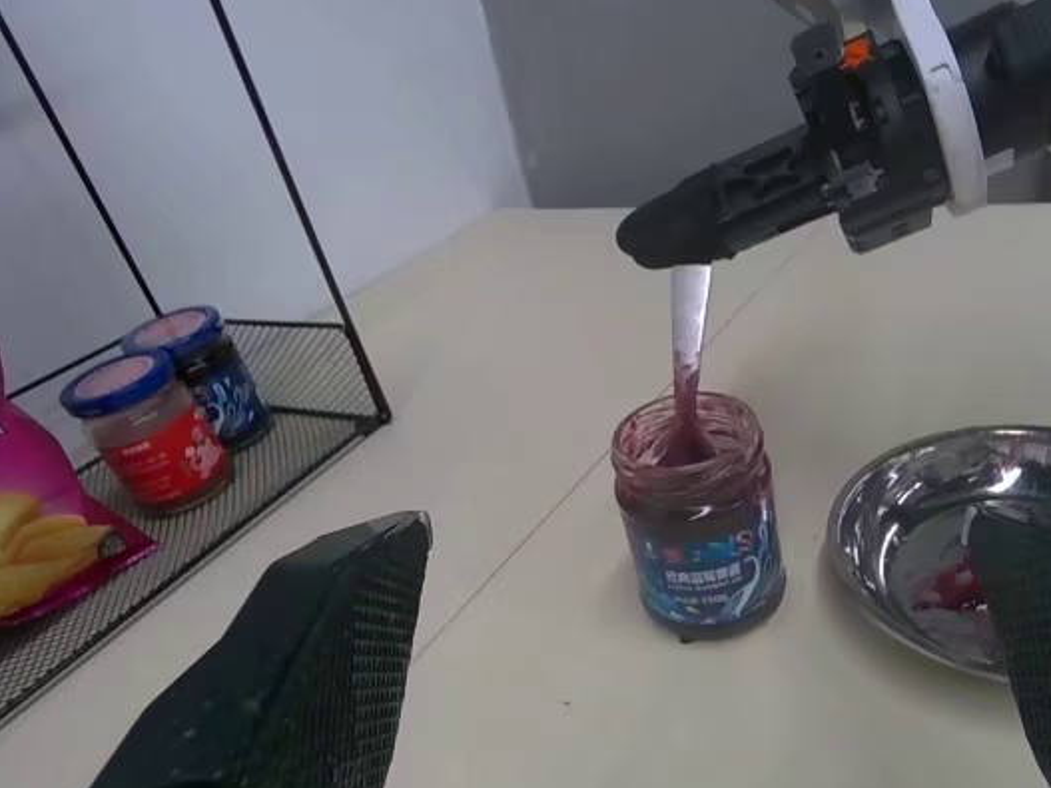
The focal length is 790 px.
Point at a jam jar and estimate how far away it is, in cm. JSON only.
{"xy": [700, 521], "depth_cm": 26.6}
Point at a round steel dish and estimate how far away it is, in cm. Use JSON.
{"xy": [896, 527], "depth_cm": 30.6}
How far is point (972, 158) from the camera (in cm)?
22.2
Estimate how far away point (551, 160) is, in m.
0.864
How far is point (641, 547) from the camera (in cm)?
28.4
